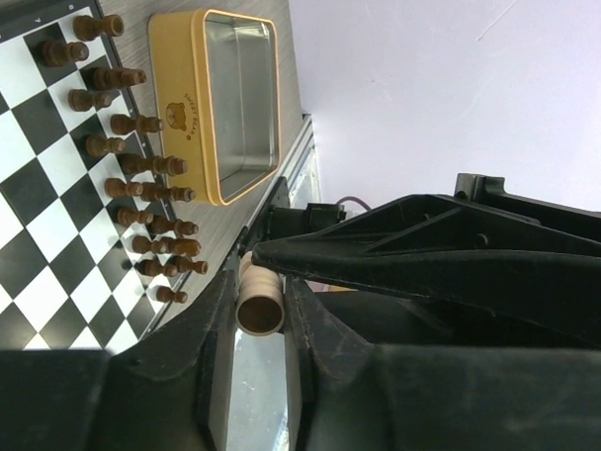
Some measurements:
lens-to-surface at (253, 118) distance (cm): 55.9
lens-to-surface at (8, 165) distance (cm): 23.6
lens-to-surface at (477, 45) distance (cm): 73.2
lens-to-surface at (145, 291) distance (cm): 37.5
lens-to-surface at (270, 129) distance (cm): 55.7
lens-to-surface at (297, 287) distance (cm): 11.9
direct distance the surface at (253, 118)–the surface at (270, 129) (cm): 2.7
